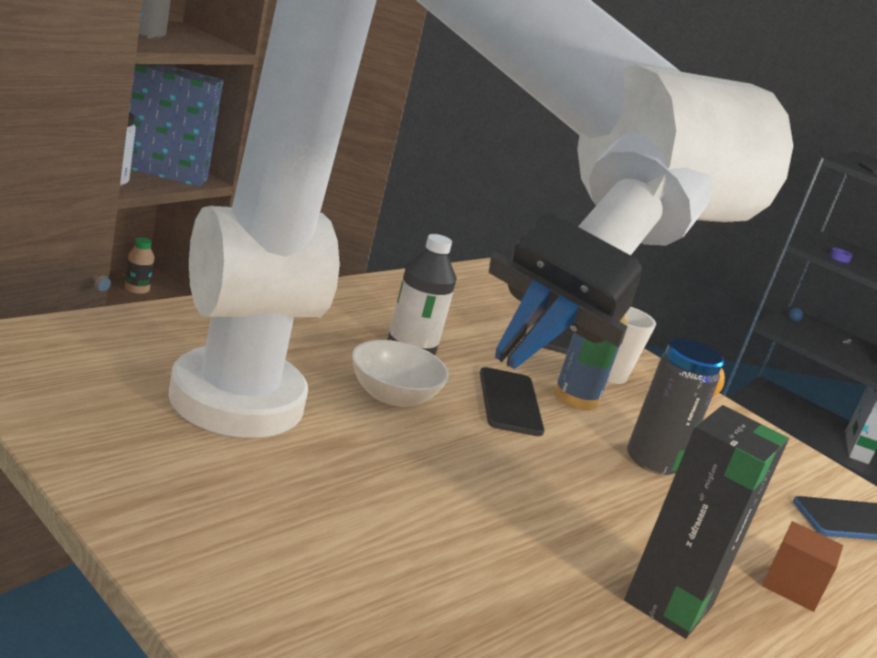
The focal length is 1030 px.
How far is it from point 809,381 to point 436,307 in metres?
3.034

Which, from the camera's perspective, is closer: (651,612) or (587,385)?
(651,612)

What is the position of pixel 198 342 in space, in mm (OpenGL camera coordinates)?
(-281, -15, -1200)

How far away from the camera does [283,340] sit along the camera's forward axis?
1.047 m

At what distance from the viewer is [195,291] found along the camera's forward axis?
1031mm

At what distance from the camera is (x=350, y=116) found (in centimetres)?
189.8

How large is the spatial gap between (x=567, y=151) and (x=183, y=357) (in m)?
2.578

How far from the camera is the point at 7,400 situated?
1001 millimetres

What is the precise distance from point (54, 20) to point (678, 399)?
1056 mm

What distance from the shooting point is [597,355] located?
1.254m

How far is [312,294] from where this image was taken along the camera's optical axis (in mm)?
1013

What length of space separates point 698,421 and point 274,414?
0.476 metres

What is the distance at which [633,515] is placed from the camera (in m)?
1.093

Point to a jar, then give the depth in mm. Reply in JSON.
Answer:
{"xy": [674, 405], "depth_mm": 1145}

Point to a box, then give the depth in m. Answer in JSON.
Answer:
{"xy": [704, 518], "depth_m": 0.890}

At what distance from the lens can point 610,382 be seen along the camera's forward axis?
4.530 ft

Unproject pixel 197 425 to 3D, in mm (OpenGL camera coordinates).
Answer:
(-243, -97, -1035)

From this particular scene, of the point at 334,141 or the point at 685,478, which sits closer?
the point at 685,478

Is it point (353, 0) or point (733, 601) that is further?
point (733, 601)
